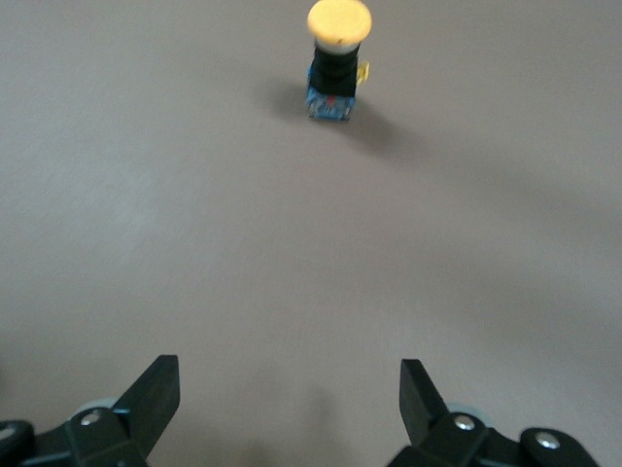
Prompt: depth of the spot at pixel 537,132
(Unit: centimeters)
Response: Its depth is about 28.4 centimeters.

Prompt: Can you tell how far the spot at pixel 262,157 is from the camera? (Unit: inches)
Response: Its depth is about 10.6 inches.

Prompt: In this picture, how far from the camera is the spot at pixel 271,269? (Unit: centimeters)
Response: Around 23.8 centimeters.

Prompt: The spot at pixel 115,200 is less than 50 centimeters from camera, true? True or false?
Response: True.

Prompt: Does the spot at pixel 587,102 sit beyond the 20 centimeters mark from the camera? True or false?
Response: True.

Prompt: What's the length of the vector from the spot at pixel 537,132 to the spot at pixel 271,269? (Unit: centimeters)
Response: ~22.5 centimeters

